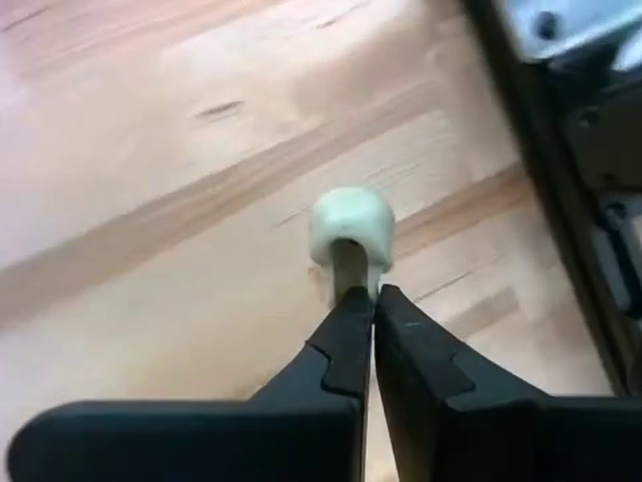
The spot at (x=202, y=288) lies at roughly 6.0 in from the camera.
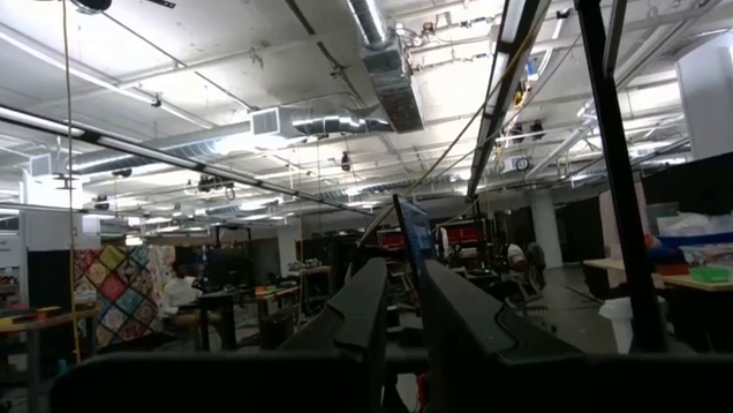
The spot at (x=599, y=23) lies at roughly 31.5 in from the camera.
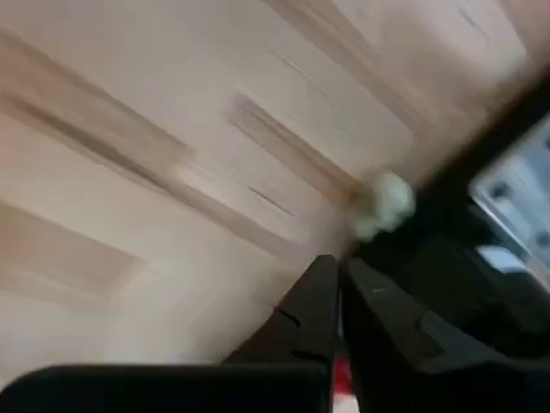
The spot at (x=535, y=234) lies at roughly 7.8 in from the camera.
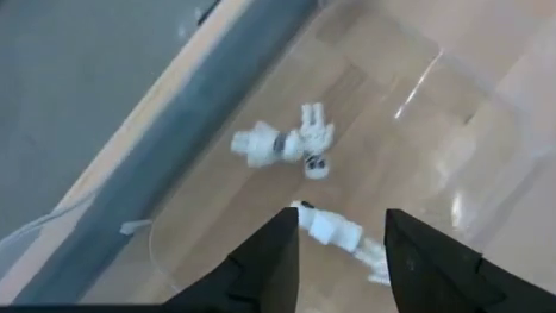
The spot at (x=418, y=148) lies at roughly 7.1 in from the camera.
